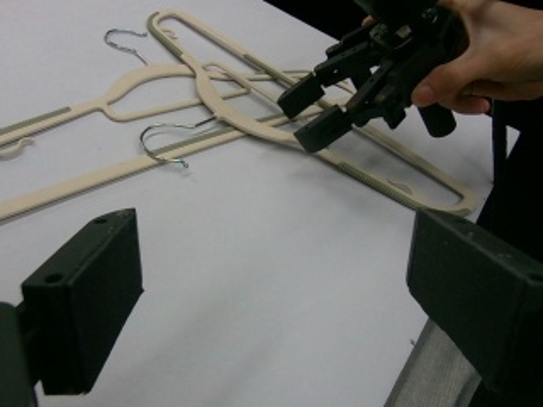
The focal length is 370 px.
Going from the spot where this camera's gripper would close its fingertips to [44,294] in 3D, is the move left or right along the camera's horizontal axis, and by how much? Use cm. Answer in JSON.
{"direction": "left", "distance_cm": 4.2}

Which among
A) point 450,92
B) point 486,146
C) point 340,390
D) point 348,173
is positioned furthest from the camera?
point 486,146

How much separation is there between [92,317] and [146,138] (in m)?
0.230

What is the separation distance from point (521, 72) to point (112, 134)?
299 mm

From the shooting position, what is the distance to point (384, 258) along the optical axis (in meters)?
0.267

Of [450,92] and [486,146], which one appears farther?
[486,146]

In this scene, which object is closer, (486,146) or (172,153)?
(172,153)

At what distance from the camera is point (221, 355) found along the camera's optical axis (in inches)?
7.18

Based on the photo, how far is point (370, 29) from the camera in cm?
31.3

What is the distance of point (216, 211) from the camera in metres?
0.250

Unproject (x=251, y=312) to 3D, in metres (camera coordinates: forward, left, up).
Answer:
(0.205, 0.011, -0.061)

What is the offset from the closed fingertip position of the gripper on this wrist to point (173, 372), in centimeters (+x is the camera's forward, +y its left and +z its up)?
(5.5, 4.7, -7.2)

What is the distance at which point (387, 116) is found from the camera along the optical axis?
0.888 ft

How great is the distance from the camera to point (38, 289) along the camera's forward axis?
0.206 ft

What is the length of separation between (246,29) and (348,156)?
26.8 centimetres

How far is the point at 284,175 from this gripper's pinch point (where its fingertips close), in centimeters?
18.8

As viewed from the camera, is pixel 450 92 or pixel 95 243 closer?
pixel 95 243

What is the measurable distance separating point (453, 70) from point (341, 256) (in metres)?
0.152

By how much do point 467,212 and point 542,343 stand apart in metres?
0.294

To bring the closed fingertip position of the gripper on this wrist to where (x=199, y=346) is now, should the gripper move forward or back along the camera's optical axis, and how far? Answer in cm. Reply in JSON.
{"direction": "forward", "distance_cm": 6.8}

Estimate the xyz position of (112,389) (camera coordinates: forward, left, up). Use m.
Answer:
(0.156, 0.070, -0.082)

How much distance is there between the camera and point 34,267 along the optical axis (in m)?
0.182

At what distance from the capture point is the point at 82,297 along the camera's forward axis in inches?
2.67

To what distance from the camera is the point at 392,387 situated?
20.0 centimetres

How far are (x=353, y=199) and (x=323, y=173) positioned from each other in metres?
0.034

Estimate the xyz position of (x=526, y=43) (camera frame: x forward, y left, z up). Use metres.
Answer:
(0.264, -0.175, 0.110)

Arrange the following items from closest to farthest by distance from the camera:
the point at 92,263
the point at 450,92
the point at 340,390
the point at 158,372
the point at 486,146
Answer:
the point at 92,263
the point at 158,372
the point at 340,390
the point at 450,92
the point at 486,146
